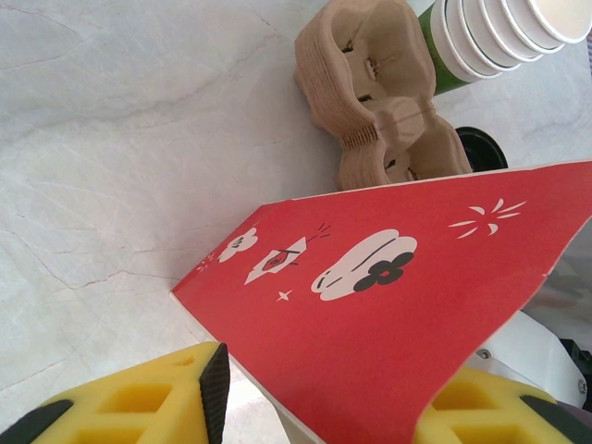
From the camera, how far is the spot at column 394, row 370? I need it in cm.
Its depth is about 7.4 cm.
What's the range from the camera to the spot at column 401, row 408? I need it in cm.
6.4 cm.
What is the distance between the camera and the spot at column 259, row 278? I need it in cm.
About 17.5 cm from the camera.
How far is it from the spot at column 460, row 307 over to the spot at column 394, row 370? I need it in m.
Around 0.021 m, point to point.
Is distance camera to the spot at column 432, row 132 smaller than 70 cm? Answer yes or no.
Yes
